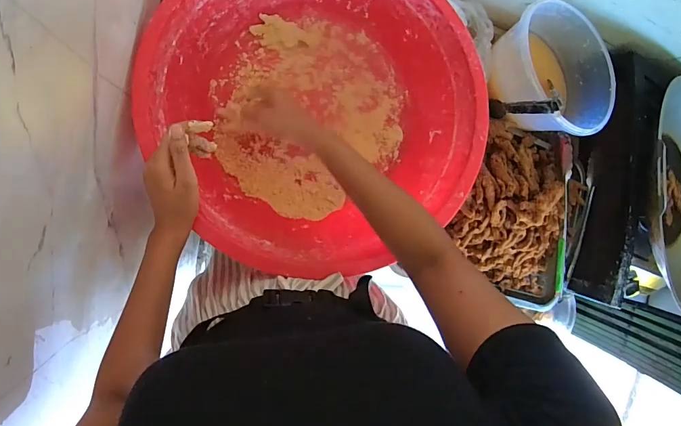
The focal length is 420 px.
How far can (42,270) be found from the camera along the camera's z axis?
0.297 metres

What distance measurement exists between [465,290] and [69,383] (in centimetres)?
43.3

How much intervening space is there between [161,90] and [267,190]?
0.216 m

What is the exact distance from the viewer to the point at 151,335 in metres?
0.394

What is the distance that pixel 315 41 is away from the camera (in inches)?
24.54

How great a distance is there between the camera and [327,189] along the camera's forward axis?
643 mm

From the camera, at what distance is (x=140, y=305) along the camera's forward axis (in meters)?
0.393

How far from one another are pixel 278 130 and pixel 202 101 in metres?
0.165

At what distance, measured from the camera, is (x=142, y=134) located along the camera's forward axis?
0.430 m

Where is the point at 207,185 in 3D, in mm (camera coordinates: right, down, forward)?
(-179, -38, 542)

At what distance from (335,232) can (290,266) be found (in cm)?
11.5

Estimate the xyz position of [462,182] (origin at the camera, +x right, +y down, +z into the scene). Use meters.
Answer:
(0.159, -0.039, 0.520)

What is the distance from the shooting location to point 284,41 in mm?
598

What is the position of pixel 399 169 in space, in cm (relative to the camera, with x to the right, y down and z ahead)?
(9.2, -6.5, 63.7)

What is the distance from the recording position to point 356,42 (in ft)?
2.072

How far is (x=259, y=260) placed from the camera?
48.1cm

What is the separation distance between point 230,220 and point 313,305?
0.545ft
